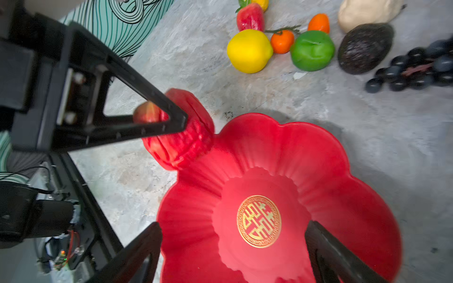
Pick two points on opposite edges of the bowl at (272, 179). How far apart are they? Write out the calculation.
True span: about 24.6 cm
Edges: (163, 198), (380, 198)
Span in the image = 380 - 163 = 217 px
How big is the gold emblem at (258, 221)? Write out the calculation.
True span: about 6.0 cm
Edges: (236, 221), (281, 221)
Span in the image = 281 - 236 = 45 px
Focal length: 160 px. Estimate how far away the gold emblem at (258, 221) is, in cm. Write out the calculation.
Distance from the camera = focal length * true span / span in the image = 160 * 6.0 / 45 = 21.3 cm
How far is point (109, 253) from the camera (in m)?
0.286
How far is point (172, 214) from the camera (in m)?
0.222
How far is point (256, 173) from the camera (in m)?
0.238
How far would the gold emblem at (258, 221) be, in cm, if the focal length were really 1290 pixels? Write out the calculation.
Distance from the camera = focal length * true span / span in the image = 1290 * 6.0 / 45 = 172.0 cm
